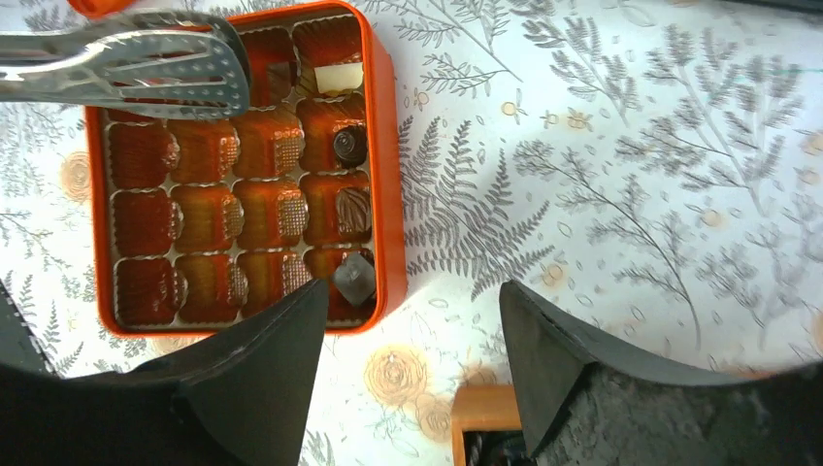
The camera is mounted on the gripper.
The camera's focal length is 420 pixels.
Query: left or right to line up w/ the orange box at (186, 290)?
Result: left
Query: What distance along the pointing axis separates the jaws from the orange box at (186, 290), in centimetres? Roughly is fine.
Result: 6 cm
